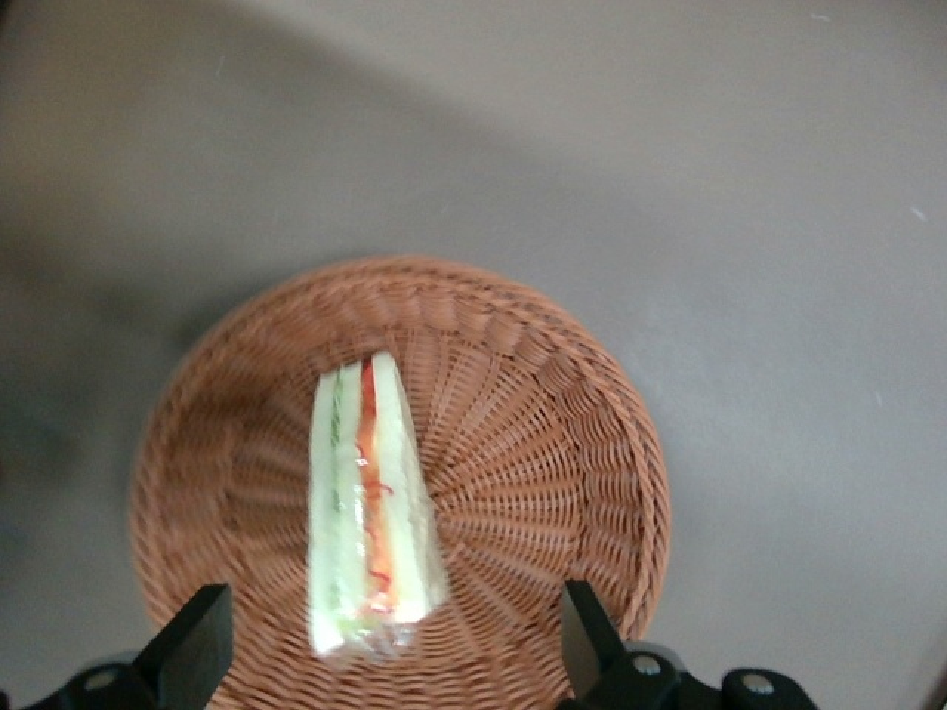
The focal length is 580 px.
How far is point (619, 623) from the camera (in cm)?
32.0
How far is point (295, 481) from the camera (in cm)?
34.0
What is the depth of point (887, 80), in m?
0.36
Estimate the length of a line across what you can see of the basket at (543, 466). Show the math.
Physical size ≈ 28.3 cm
Opposite edges: (135, 483), (665, 483)
Apparent size = 665 - 135 = 530 px
